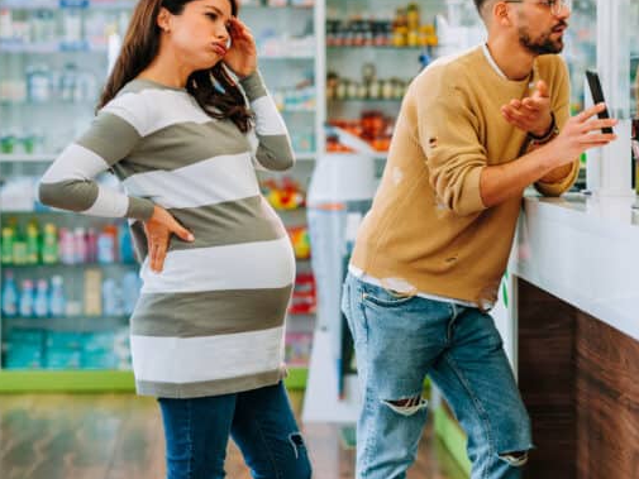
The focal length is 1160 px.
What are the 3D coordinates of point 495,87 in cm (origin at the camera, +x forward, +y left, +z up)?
(260, -40, 34)

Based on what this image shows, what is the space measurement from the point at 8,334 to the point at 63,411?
3.32ft

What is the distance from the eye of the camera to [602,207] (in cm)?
266

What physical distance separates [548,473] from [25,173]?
4353 mm

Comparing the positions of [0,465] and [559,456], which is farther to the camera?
[0,465]

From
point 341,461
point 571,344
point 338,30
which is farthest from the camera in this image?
point 338,30

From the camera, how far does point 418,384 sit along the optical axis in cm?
265

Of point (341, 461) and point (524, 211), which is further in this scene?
point (341, 461)

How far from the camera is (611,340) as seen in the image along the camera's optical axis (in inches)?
107

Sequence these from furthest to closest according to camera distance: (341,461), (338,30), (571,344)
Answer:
(338,30) → (341,461) → (571,344)

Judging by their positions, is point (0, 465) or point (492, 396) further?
point (0, 465)

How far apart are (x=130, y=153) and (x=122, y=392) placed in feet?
13.4

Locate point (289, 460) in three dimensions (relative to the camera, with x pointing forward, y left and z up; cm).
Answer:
(247, 6, -47)

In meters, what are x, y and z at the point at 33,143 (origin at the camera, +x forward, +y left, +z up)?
(6.58, 1.64, 0.55)

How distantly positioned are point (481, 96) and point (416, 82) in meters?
0.15

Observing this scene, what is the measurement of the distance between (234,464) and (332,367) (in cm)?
92

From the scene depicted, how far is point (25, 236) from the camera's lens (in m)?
6.54

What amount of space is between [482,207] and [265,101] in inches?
22.9

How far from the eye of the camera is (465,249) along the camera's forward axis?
2606 millimetres

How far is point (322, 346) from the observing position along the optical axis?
5.55 metres

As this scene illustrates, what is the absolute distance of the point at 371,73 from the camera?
6636mm

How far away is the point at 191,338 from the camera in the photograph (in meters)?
2.30

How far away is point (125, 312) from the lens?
652 cm
